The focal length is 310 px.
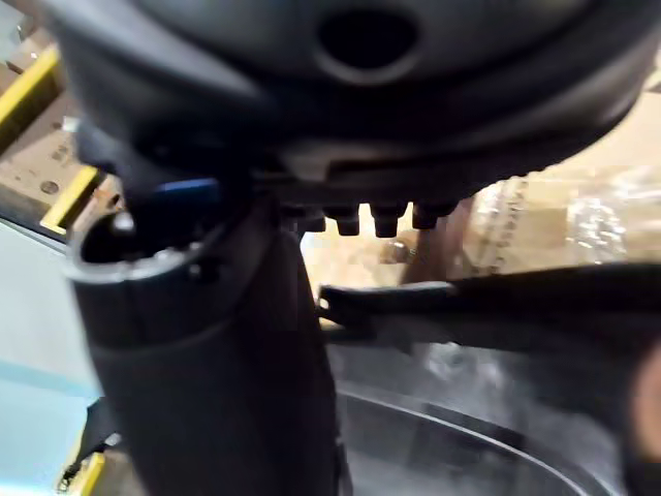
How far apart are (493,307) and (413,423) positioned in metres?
0.065

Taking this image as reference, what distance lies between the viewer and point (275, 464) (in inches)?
2.56

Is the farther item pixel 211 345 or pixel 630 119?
pixel 630 119

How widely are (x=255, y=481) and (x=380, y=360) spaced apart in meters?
0.092

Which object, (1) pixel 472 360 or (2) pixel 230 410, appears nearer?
(2) pixel 230 410

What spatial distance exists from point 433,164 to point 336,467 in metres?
0.081

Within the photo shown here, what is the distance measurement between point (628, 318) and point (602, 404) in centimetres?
3.0

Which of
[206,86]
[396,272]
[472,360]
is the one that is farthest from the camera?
[396,272]

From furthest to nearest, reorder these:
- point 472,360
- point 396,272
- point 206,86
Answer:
point 396,272, point 472,360, point 206,86

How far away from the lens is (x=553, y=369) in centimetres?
11.1

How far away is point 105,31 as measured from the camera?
0.152ft

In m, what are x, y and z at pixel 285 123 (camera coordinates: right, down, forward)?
(-0.009, -0.022, 0.054)

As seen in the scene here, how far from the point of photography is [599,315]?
9.8 cm

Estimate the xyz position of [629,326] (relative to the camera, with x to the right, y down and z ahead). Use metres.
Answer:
(0.089, 0.022, 0.094)

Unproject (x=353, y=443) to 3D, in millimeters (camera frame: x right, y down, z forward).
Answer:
(8, 93, 152)

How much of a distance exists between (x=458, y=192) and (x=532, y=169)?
0.56 inches

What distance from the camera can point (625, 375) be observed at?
0.314 ft

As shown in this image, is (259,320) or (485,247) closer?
(259,320)

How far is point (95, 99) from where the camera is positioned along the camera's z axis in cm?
5.3

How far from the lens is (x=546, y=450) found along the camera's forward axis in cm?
10.9

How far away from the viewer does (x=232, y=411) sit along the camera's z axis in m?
0.056

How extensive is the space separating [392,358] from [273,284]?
10.3 cm

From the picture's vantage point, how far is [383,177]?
62mm
